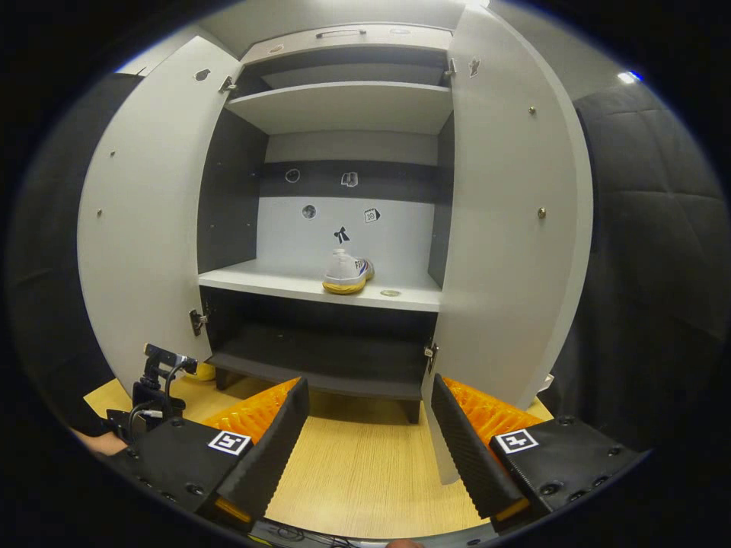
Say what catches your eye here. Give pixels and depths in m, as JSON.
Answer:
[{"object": "shoe cabinet", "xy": [339, 228], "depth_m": 0.623}]

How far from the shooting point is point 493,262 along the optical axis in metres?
0.207

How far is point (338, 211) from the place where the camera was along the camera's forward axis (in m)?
0.613

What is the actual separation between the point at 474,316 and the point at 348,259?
21.1cm

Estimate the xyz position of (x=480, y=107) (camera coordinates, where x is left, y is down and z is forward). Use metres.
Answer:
(-0.137, -0.231, 0.202)

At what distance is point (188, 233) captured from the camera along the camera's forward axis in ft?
1.186

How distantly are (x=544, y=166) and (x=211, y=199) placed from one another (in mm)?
542

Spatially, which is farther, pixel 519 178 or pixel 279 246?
pixel 279 246

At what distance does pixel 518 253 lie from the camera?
0.528ft

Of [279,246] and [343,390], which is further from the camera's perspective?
[279,246]

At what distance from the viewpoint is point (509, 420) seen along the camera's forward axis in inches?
3.04

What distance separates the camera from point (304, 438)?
0.359 metres

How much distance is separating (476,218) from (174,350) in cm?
54.5

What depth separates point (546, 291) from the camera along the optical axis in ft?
0.403

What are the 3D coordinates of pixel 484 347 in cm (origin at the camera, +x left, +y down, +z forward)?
(-11.3, 7.9, 20.1)

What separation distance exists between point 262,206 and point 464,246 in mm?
561

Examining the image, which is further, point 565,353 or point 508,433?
point 565,353

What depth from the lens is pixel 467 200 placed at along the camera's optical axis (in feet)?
0.920
